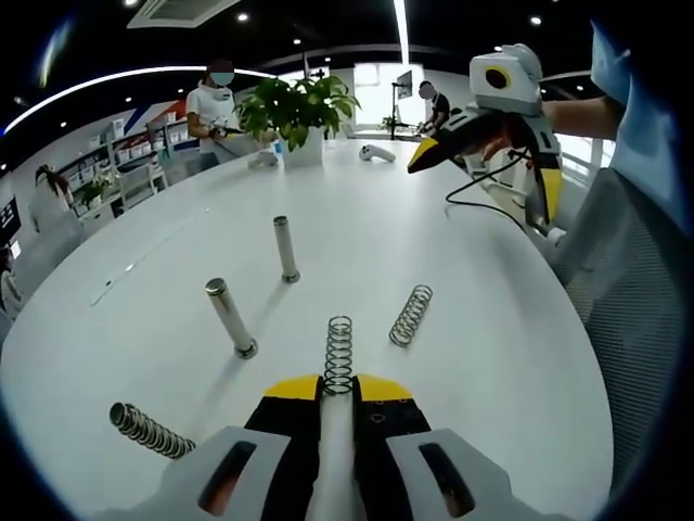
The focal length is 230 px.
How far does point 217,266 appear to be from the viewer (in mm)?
227

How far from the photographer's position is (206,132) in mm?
1021

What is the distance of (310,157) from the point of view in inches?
26.27

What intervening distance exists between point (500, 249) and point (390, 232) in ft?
0.47

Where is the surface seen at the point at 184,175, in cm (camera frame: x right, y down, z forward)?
(-189.8, -114.8, 212.9)

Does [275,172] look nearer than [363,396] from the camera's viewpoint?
No

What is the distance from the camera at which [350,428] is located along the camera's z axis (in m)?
0.10

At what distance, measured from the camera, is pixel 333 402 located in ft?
0.37

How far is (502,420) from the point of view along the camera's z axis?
0.282 ft

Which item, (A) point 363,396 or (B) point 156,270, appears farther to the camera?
(B) point 156,270

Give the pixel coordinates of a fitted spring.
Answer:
[163, 436]

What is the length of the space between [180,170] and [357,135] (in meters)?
2.54

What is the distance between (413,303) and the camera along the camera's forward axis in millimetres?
161

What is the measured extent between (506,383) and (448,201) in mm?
335

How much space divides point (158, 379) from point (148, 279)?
0.16 meters

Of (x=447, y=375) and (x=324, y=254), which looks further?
(x=324, y=254)

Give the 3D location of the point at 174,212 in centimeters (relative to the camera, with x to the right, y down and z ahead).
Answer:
(-39.9, -13.8, 42.7)

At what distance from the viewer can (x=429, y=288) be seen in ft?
0.60
